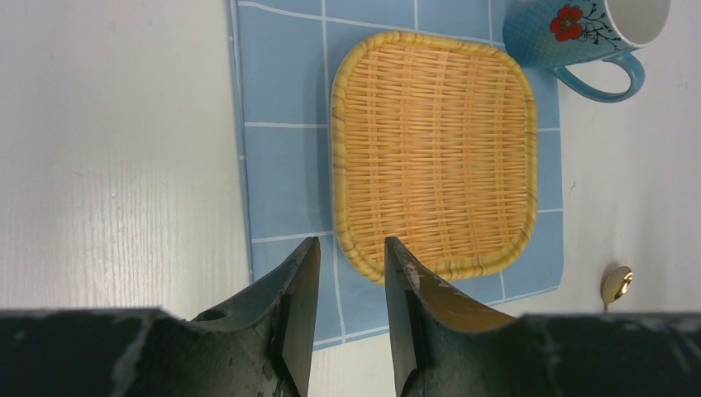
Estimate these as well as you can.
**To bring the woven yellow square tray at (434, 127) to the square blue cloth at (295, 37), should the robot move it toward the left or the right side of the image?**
left

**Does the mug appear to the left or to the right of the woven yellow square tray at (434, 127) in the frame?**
right

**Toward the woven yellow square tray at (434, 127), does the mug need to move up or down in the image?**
down

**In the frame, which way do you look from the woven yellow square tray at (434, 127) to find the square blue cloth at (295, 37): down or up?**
up

